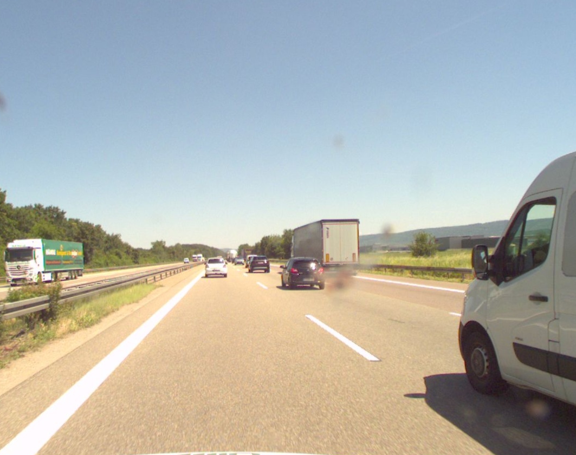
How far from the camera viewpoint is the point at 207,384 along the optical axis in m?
6.10

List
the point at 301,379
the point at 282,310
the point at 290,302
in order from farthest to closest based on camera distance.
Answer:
the point at 290,302, the point at 282,310, the point at 301,379

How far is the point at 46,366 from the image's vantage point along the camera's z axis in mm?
7144

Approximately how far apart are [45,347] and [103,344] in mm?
1036

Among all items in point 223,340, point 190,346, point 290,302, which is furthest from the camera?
point 290,302

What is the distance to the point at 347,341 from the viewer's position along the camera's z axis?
945 centimetres

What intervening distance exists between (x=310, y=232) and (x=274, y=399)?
36.0 m

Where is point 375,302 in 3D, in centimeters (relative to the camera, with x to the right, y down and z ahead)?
(267, 242, 1759)

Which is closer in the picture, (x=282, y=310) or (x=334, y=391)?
(x=334, y=391)

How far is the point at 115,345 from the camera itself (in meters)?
8.70

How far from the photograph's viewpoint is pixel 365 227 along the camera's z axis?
3610 cm

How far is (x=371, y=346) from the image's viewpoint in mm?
8937

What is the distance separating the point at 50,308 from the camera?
11.9 m

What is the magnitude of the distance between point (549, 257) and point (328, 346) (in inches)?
185

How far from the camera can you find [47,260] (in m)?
44.4

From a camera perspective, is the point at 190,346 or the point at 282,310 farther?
the point at 282,310

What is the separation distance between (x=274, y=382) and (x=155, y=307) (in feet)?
33.4

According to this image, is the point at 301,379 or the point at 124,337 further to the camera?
the point at 124,337

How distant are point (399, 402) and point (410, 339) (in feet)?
13.8

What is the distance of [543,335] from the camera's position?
490 cm

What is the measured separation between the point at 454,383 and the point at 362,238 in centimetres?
3004

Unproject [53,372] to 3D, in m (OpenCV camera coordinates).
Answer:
(-3.15, 1.91, 6.51)

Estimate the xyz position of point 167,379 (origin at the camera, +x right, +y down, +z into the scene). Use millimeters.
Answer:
(-1543, 1886, 6340)
